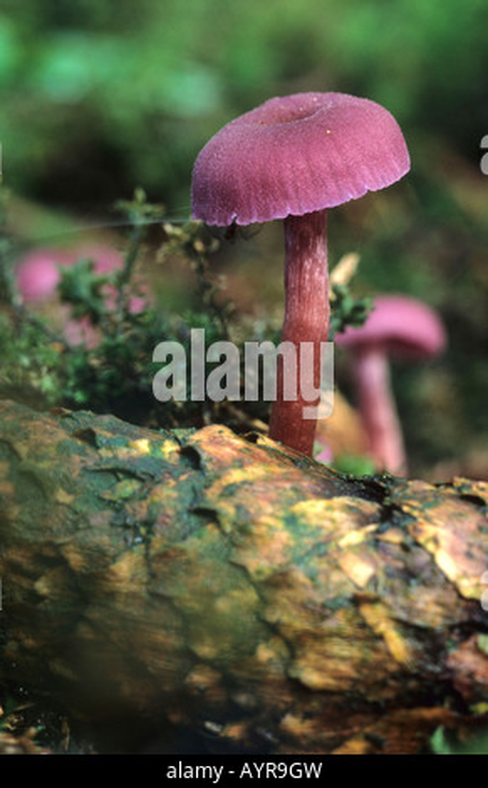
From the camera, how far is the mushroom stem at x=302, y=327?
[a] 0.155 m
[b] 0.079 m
[a]
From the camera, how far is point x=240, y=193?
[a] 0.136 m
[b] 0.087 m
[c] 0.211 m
[a]
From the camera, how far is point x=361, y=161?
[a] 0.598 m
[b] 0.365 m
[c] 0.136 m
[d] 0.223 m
[c]
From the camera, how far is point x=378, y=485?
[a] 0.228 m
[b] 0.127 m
[b]
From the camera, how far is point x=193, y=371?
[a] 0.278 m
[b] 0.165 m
[b]
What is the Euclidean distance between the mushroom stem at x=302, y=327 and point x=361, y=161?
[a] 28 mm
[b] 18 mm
[a]
